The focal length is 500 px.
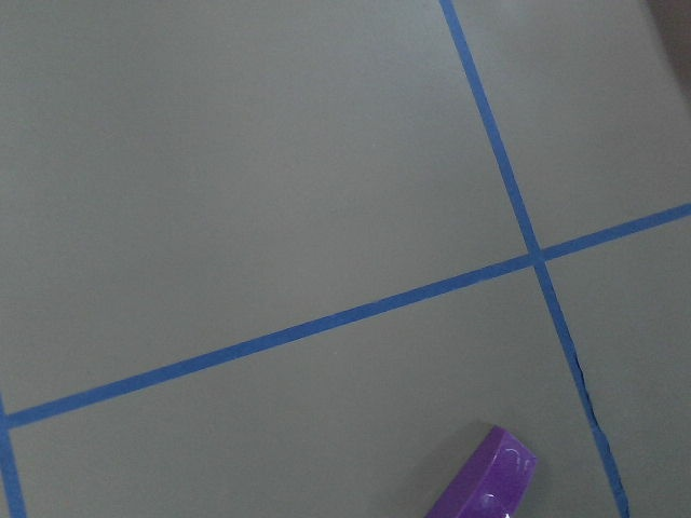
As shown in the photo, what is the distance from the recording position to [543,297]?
0.391 metres

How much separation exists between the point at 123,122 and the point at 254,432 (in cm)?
24.5

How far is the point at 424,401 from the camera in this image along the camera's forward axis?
0.369 metres

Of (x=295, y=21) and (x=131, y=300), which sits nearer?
(x=131, y=300)

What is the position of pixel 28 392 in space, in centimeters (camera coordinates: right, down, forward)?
(-21.5, 8.8, 33.8)

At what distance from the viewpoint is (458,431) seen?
36.9 centimetres

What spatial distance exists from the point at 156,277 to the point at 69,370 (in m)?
0.084

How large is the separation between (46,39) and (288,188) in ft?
0.697

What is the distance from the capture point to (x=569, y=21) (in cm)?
43.0

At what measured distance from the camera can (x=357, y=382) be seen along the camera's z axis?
0.365 metres

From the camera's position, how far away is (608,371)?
38.8cm

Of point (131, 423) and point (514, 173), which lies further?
point (514, 173)

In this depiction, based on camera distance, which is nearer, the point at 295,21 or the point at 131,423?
the point at 131,423

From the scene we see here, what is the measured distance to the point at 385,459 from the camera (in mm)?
360

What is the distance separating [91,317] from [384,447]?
22.6cm

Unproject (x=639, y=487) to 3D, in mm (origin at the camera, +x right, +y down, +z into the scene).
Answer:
(222, 171, 378)

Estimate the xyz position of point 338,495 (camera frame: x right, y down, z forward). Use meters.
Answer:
(-0.005, 0.164, 0.352)

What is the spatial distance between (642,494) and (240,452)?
0.992 ft

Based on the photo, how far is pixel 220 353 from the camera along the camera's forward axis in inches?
14.03

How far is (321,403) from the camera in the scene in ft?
1.180

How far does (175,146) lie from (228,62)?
0.079 meters
